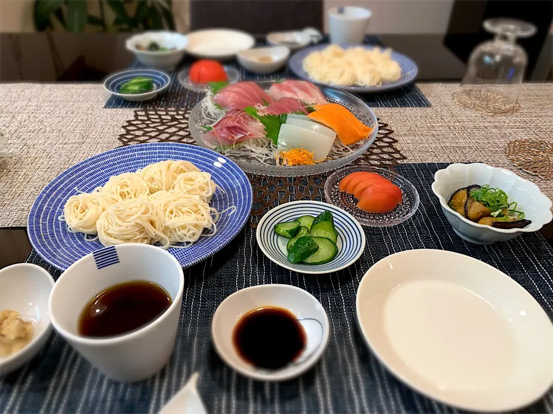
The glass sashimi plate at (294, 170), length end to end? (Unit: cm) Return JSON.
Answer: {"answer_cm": 21.1}
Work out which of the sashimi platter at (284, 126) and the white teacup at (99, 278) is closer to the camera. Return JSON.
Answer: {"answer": "white teacup"}
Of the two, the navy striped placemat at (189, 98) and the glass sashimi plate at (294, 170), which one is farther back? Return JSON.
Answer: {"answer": "navy striped placemat"}
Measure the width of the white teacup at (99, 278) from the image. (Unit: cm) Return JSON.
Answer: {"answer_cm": 9.6}
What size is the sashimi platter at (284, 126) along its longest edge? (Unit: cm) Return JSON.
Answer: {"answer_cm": 22.6}
